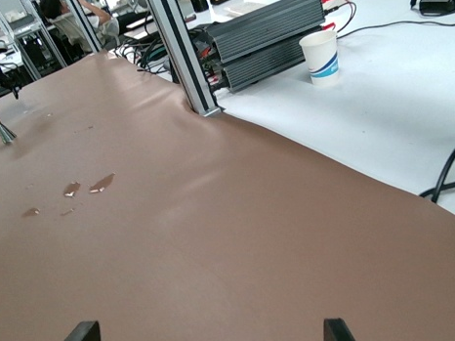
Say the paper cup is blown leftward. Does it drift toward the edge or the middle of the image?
the middle
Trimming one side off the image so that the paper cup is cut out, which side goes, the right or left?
right
